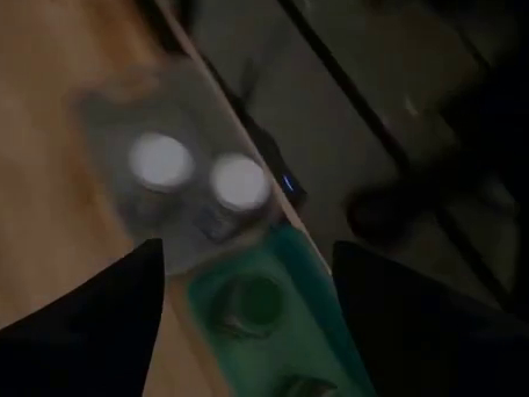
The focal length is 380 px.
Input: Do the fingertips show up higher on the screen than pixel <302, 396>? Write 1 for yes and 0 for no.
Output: 1.
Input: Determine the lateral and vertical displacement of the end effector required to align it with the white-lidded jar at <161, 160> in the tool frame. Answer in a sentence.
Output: The alignment correction needed for the white-lidded jar at <161, 160> in the end effector's frame is 5.9 centimetres to the left and 3.1 centimetres down.
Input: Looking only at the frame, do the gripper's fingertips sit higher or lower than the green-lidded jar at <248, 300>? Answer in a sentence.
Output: The gripper's fingertips are higher in the frame.
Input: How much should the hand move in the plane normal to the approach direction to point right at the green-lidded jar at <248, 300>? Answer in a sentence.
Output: Shift 1.4 centimetres to the right and 15.0 centimetres down.
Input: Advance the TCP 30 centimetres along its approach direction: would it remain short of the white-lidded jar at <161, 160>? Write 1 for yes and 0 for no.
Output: 0
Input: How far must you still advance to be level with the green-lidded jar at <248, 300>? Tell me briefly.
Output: Looks like 17.9 centimetres.
